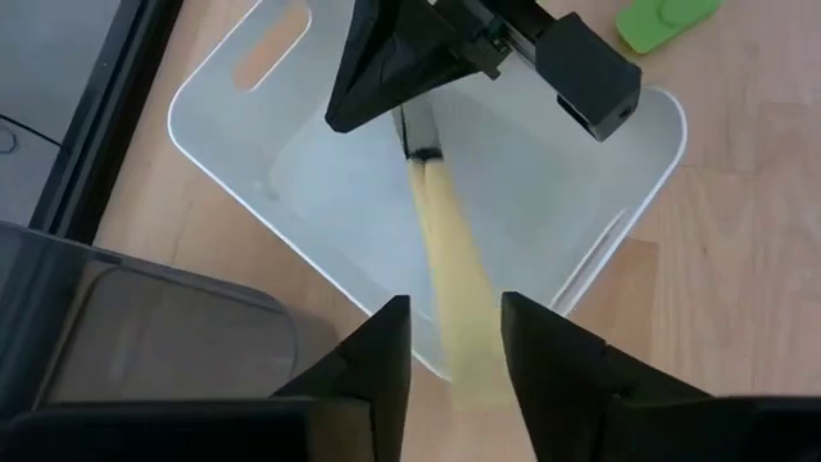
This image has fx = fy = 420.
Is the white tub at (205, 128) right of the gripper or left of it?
Left.

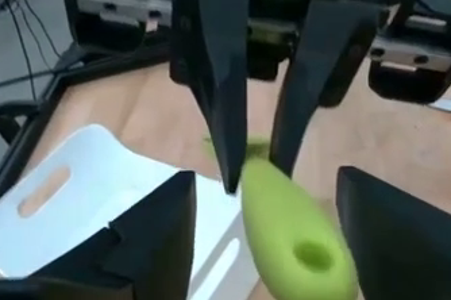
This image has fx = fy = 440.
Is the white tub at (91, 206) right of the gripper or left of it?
Left.

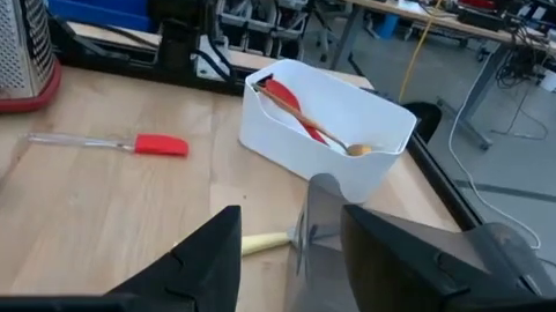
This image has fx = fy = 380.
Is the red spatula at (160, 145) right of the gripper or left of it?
Left.

